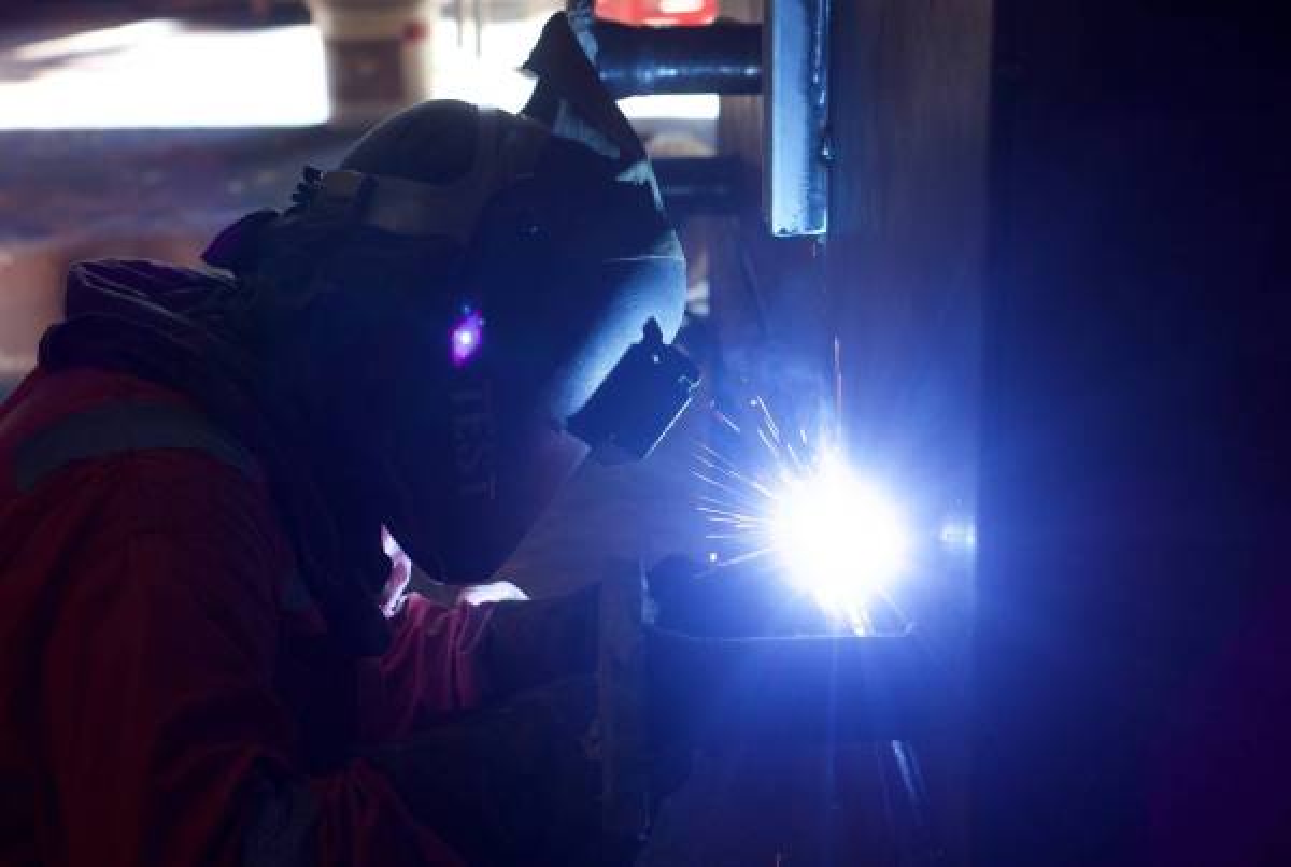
Between the welding helmet at [517, 306] and the metal workpiece at [792, 689], the distance is 30.1 cm.
The image puts the metal workpiece at [792, 689] at a depth of 120.4 cm.
From where the picture was taken, the welding helmet is about 134.3 cm away.
Point [579, 82] lies at a distance from point [1212, 455] of about 51.7 cm.
Seen from the camera, of point [579, 82] and point [1020, 601] the further one is point [579, 82].
The camera sees point [1212, 455] at a depth of 110.0 cm.
